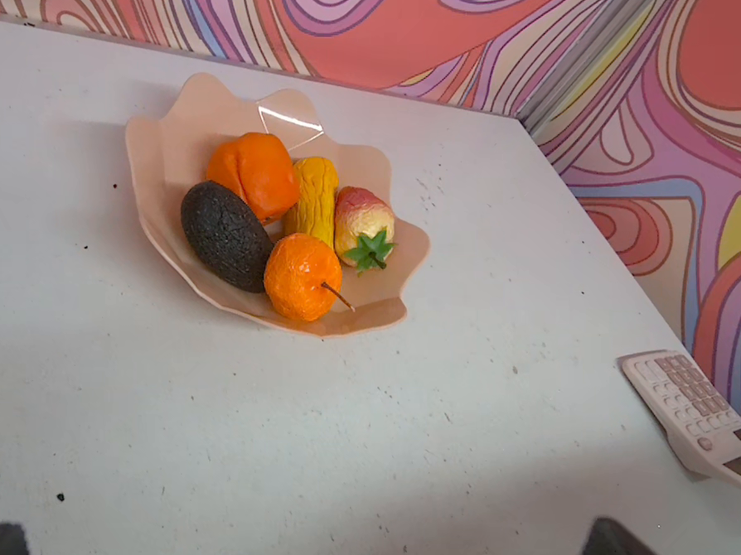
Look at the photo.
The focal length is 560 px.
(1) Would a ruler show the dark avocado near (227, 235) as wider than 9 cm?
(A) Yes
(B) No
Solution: (B)
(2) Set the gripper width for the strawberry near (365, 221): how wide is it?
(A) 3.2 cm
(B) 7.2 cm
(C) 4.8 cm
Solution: (C)
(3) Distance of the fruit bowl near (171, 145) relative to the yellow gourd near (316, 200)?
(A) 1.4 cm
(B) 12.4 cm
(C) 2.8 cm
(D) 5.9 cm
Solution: (B)
